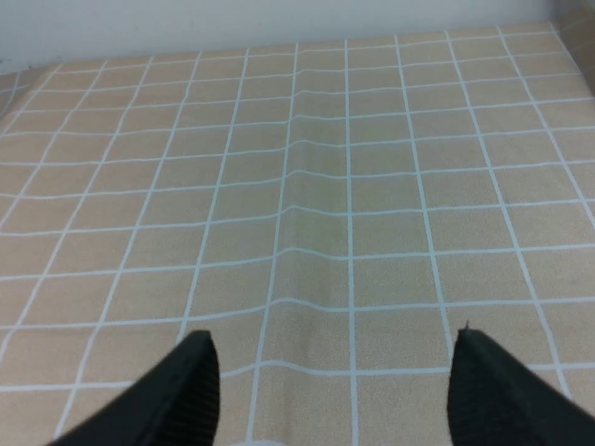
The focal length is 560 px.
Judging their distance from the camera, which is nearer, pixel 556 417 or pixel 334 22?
pixel 556 417

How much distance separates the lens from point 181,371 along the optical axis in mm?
96

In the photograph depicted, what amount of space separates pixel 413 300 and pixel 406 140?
155 millimetres

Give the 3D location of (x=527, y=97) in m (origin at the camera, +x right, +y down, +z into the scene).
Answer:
(0.181, -0.099, 0.437)

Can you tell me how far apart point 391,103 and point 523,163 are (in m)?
0.12

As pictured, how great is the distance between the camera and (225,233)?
0.36m

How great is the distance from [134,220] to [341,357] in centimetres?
18.0

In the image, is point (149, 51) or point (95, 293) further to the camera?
point (149, 51)

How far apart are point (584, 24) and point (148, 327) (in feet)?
1.22

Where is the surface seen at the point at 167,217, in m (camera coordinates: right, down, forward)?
(-0.087, -0.003, 0.379)

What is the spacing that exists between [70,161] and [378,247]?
10.12 inches

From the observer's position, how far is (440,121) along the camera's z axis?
426 millimetres

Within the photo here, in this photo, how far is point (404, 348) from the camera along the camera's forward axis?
10.92 inches

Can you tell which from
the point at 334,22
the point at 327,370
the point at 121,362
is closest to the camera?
the point at 327,370

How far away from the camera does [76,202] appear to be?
40.4 centimetres

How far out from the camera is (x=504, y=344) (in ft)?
0.89

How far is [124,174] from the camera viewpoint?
1.389 ft

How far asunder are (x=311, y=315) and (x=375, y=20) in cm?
35.7

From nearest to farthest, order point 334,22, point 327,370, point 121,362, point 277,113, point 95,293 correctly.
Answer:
point 327,370 → point 121,362 → point 95,293 → point 277,113 → point 334,22

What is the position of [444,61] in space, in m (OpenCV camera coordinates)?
(0.132, -0.145, 0.498)

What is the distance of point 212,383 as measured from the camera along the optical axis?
0.332 ft

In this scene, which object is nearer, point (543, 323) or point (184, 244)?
point (543, 323)

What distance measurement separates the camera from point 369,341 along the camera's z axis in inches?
11.15
